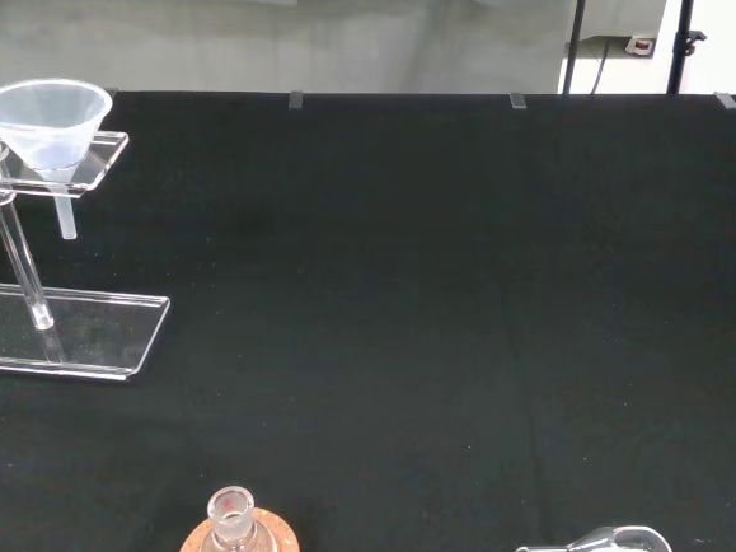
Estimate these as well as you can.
I want to know how far point [453, 445] is from the camera.
A: 425.3 centimeters B: 61.3 centimeters C: 223.0 centimeters D: 116.9 centimeters
=> B
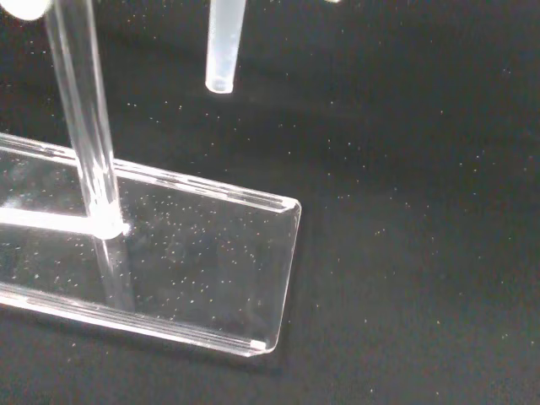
I want to know how far point [413, 273] is from the camera.
A: 63.5 centimeters B: 13.5 centimeters C: 29.3 centimeters
=> C
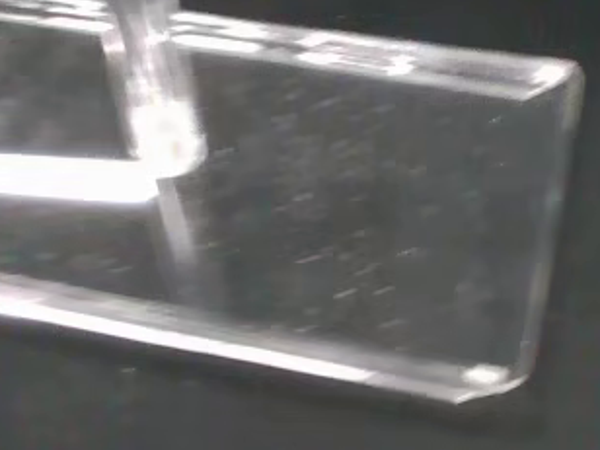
I want to know how far point [125, 106] is from the camera.
A: 32.9 centimeters B: 15.5 centimeters C: 7.3 centimeters D: 3.4 centimeters
=> A
